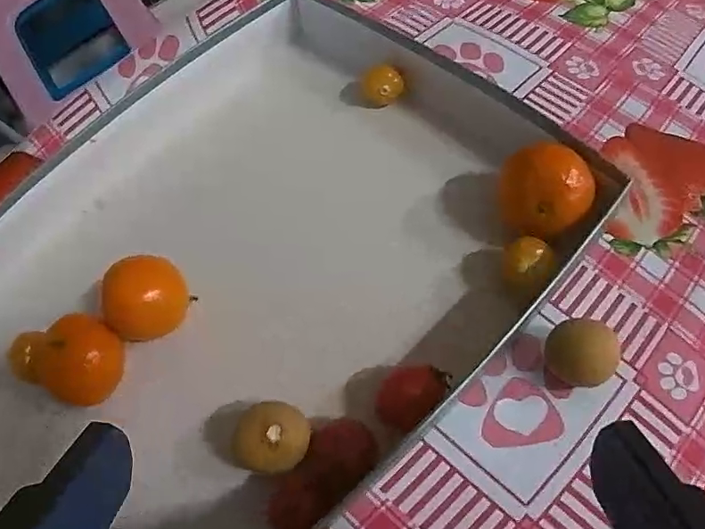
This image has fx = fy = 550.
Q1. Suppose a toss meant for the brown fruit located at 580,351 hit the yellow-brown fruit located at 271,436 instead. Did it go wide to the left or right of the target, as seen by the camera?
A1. Left.

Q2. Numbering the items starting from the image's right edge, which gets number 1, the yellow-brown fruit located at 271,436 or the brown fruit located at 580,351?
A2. The brown fruit.

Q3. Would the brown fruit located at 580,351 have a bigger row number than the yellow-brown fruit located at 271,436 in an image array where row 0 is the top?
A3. No.

